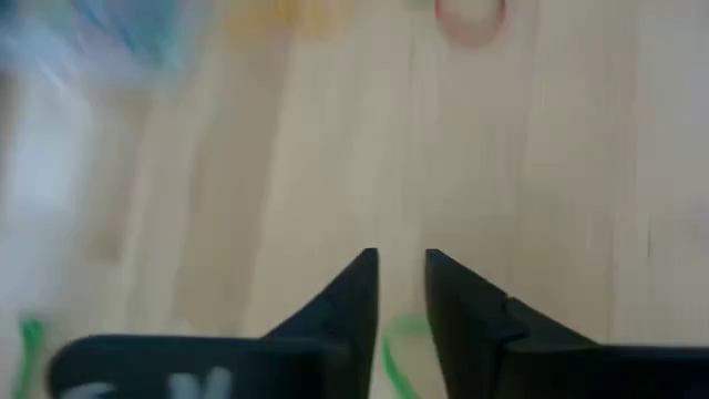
Prompt: Nearer to camera: point 47,241, or point 455,235?
[A] point 455,235
[B] point 47,241
Response: A

Prompt: Checking: how far is point 595,239 from my camera right now?
[A] 0.352 m
[B] 0.172 m
Response: B

Prompt: Estimate the camera's range to point 193,326.
[A] 0.297 m
[B] 0.208 m
Response: B

Prompt: What's the difference between how far point 256,38 is and how far point 672,161 is from the camera?
[A] 0.077 m
[B] 0.110 m
[C] 0.054 m
[D] 0.038 m
Response: C

Prompt: I want to know how far point 608,208 is from the camera.
[A] 0.173 m
[B] 0.296 m
Response: A

Prompt: What is the direct line distance between point 608,208 and point 47,241?
[A] 0.698 m
[B] 1.450 m
[C] 0.336 m
[D] 3.013 m
Response: C

